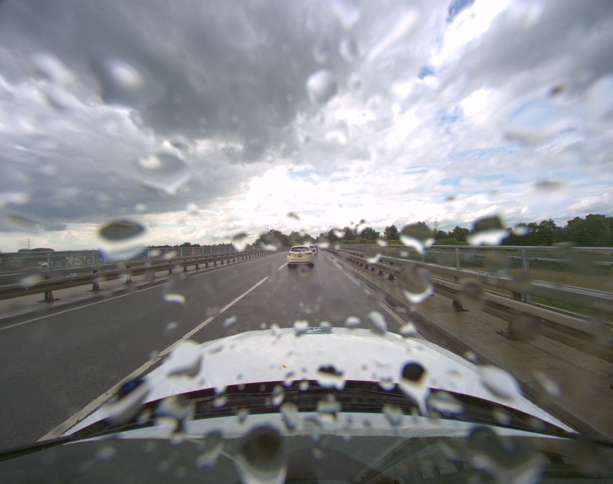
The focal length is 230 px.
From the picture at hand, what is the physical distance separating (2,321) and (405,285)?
958 cm

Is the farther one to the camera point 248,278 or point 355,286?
point 248,278

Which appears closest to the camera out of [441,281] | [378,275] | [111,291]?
[441,281]

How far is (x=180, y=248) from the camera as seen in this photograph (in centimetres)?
1821

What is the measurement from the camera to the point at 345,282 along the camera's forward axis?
8736 mm

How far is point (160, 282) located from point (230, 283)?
307cm

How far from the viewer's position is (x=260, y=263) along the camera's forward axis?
61.7 ft

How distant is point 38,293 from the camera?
5.81m

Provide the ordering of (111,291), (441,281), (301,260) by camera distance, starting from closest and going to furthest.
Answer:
(441,281) < (111,291) < (301,260)

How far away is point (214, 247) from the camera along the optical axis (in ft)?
78.9

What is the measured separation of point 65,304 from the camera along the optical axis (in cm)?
591

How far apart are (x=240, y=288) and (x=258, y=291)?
0.99m

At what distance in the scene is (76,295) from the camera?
22.4 ft

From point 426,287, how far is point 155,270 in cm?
1063

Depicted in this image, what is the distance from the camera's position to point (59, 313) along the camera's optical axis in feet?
17.3

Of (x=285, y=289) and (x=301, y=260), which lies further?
(x=301, y=260)

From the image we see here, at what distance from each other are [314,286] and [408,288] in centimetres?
308

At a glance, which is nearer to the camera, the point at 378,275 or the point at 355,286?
the point at 355,286

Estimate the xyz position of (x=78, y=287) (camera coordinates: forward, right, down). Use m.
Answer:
(8.16, -8.25, 1.67)

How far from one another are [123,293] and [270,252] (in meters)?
30.9

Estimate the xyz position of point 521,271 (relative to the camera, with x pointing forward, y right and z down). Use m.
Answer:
(4.28, 3.94, 0.57)

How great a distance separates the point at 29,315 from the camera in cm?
509

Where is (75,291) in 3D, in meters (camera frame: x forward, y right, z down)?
(7.49, -7.69, 1.64)
